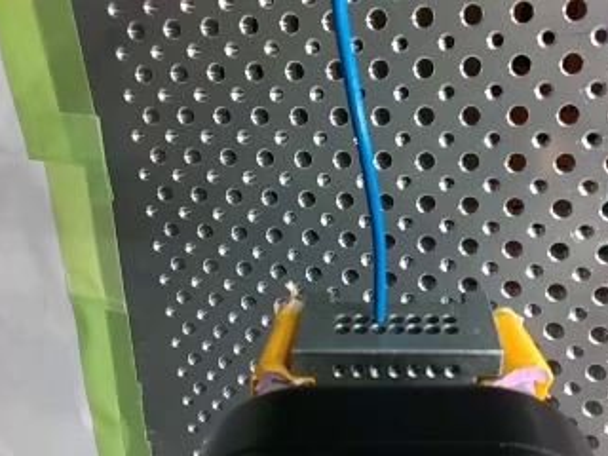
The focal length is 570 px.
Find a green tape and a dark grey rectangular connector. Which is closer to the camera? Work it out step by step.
Green tape: at (35, 23), depth ~ 28.8 cm
Dark grey rectangular connector: at (434, 346), depth ~ 10.9 cm
Depths: 10.9 < 28.8
Closer to the camera: dark grey rectangular connector
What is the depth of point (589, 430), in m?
0.28
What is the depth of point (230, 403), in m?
0.34
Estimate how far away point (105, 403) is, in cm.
37.2
